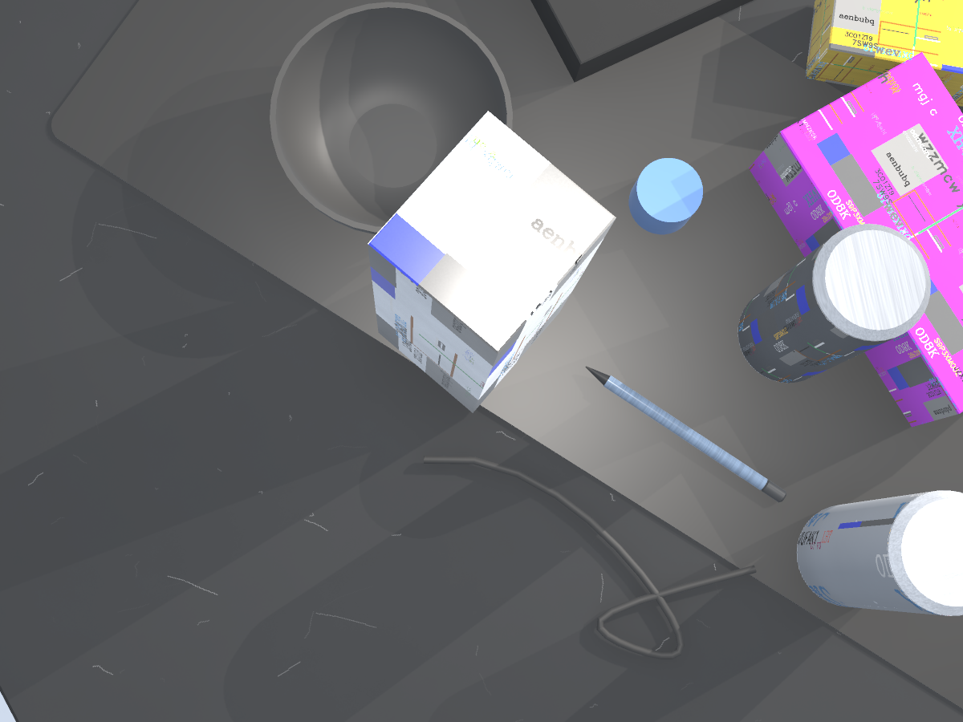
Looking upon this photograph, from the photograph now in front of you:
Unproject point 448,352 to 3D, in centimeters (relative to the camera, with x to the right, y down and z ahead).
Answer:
(-1.5, -0.4, 55.3)

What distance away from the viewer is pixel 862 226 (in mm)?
548

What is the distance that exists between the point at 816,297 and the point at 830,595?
0.562 ft

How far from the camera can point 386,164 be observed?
67.3 cm

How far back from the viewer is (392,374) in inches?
25.97

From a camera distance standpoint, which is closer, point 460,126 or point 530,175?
point 530,175

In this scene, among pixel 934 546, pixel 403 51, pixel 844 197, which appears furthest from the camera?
pixel 403 51

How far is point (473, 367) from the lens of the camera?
53.7 centimetres

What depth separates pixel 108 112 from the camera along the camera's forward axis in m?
0.672

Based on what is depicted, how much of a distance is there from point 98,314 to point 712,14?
0.375 metres

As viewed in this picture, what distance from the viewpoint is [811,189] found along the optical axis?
0.631 m

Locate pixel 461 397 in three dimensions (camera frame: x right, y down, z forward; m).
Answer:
(-0.010, 0.019, 0.638)

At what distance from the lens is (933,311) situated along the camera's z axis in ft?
2.029

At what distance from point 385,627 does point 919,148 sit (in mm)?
367

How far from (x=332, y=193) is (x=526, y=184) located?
0.197 metres

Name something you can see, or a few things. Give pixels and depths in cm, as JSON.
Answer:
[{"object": "can", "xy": [887, 553], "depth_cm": 52.7}]

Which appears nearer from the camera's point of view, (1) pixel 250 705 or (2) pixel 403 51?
(1) pixel 250 705

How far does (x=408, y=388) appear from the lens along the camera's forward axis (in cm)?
65.9
